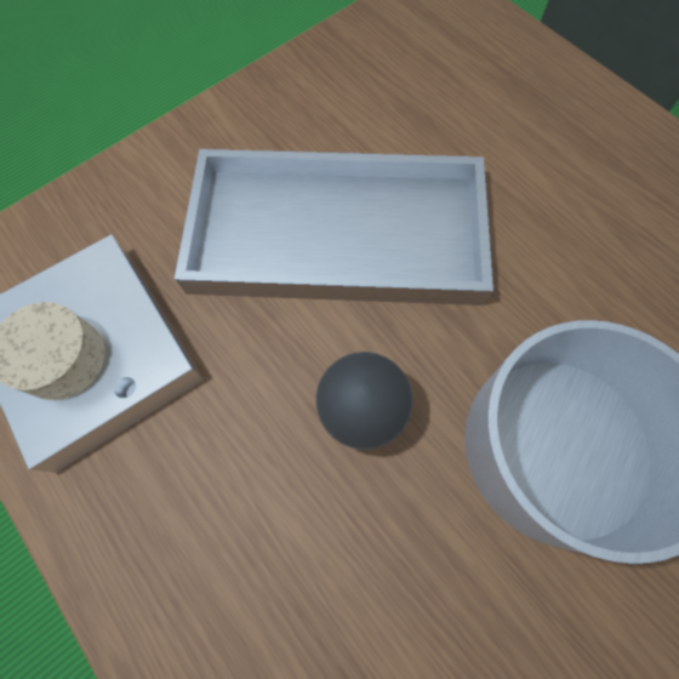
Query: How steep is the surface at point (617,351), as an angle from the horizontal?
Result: approximately 88 degrees
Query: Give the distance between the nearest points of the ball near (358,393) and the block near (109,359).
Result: approximately 7.8 cm
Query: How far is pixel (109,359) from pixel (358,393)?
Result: approximately 15.8 cm
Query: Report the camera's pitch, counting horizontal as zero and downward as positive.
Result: approximately 70 degrees
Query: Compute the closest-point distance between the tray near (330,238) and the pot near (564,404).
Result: approximately 4.4 cm
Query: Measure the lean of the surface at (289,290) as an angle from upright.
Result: approximately 0 degrees
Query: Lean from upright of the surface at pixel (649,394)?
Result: approximately 2 degrees
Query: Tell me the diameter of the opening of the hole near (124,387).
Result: approximately 1.3 cm
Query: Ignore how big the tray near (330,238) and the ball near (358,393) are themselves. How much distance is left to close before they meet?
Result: approximately 4.9 cm
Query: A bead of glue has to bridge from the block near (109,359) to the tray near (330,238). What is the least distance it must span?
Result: approximately 1.9 cm
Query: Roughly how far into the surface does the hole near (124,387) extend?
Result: approximately 1.3 cm
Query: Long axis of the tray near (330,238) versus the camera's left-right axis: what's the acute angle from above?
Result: approximately 3 degrees
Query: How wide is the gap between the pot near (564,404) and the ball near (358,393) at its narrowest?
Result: approximately 3.6 cm
